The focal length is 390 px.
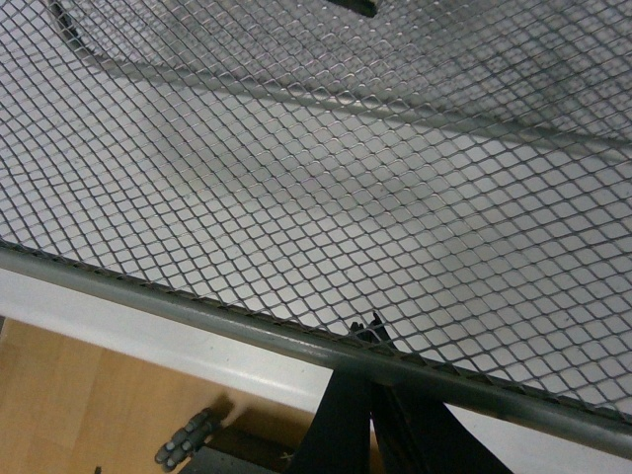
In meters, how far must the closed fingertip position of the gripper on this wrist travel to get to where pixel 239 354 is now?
0.098

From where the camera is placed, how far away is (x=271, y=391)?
17.9 cm

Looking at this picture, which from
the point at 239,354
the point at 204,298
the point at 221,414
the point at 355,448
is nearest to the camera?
the point at 355,448

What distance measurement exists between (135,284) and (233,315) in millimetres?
22

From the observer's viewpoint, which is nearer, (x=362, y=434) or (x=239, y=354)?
(x=362, y=434)

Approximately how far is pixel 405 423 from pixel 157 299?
0.053 meters

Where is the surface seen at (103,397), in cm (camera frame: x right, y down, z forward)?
(-53.6, 39.2, 98.0)

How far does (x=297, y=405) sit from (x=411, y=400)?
11.7cm

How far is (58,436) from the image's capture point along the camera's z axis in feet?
3.233

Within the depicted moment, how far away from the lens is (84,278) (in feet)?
0.272

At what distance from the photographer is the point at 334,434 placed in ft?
0.213

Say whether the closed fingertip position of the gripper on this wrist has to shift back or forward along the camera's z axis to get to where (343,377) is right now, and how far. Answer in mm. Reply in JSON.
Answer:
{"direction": "back", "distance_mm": 24}

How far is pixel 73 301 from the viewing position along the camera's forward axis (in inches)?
7.93

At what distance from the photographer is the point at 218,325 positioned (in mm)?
79

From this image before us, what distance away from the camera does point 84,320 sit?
0.656 ft

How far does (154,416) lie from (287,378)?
0.926 meters

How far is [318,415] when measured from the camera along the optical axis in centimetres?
6.9

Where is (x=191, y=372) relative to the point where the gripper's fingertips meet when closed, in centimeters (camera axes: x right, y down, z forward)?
(-6.8, 4.0, 8.7)

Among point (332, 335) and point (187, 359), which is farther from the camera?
point (187, 359)

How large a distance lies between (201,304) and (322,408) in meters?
0.032

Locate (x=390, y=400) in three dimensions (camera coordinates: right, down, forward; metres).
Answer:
(0.014, 0.029, 0.073)

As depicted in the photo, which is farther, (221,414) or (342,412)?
(221,414)

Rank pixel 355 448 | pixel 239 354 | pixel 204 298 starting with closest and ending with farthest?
pixel 355 448
pixel 204 298
pixel 239 354

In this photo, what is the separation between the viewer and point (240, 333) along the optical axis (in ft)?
0.258

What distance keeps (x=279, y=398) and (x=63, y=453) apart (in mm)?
1109

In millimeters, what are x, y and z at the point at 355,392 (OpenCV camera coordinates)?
(7, 28, 73)
